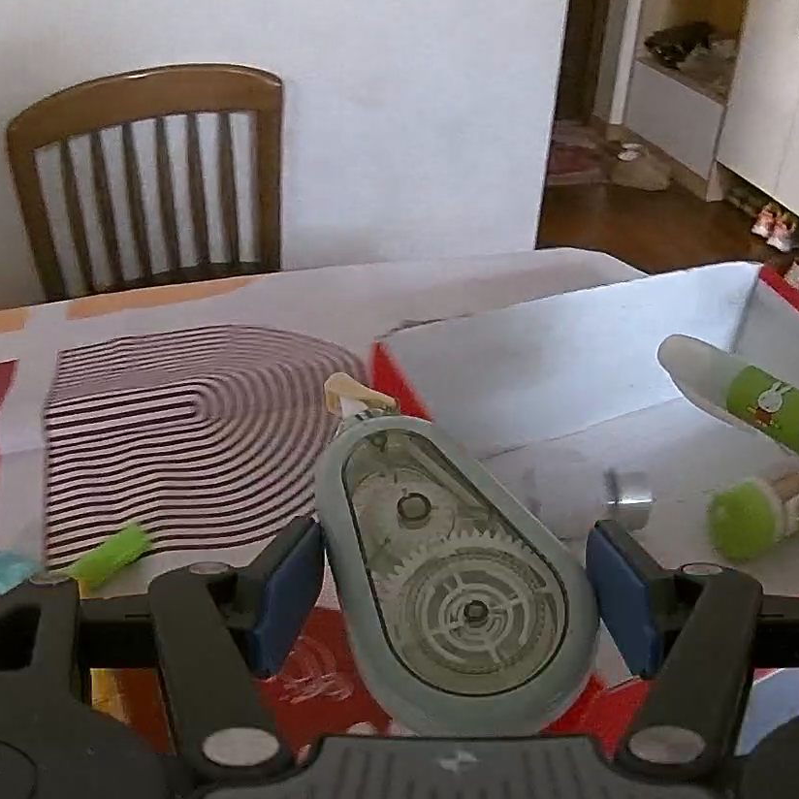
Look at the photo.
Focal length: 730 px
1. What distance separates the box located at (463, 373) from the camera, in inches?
approx. 15.8 in
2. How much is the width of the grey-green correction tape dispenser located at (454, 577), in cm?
approx. 4.6 cm
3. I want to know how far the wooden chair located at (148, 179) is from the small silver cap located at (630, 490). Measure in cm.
approx. 102.6 cm
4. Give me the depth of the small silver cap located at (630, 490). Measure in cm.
approx. 39.2 cm
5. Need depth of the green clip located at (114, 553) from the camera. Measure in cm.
approx. 34.8 cm
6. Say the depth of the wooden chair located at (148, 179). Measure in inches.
approx. 44.3 in
